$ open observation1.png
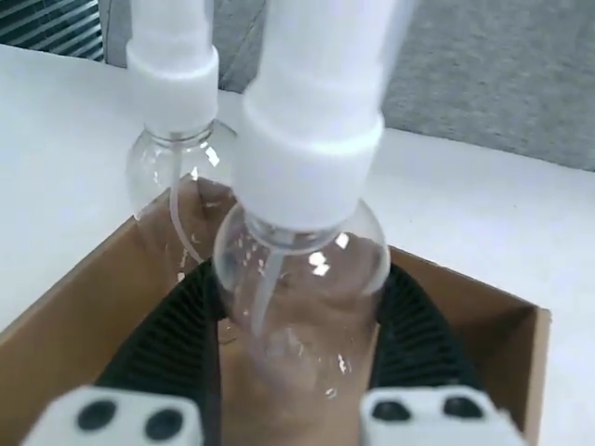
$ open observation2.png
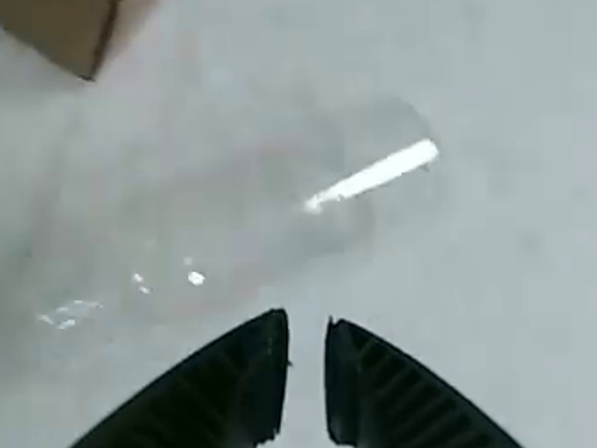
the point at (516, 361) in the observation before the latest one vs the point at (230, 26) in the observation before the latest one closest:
The point at (516, 361) in the observation before the latest one.
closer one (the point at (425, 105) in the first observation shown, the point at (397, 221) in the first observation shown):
The point at (397, 221) in the first observation shown.
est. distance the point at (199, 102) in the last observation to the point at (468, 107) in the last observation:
9.5 centimeters.
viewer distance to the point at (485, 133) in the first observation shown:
28.0 centimeters.
